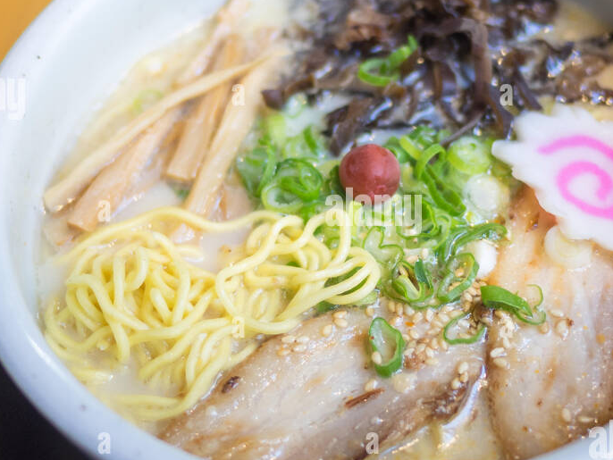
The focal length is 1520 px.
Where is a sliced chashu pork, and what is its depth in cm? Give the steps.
Location: (319, 402)
Edge pixels: (163, 437), (481, 369)
Size in pixels = √((481 - 163)² + (437 - 369)²) = 325 px
True size ≈ 7.4 cm
Distance = focal length × true size / size in pixels = 1520 × 7.4 / 325 = 34.6 cm
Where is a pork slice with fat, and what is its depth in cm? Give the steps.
Location: (567, 343)
Edge pixels: (530, 189), (550, 450)
Size in pixels = √((550 - 530)² + (450 - 189)²) = 262 px
True size ≈ 6.1 cm
Distance = focal length × true size / size in pixels = 1520 × 6.1 / 262 = 35.4 cm
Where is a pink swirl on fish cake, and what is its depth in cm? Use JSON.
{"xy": [601, 176], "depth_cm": 37.8}
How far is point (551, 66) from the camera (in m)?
0.41
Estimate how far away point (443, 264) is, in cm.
36.8
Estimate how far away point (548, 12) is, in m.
0.42
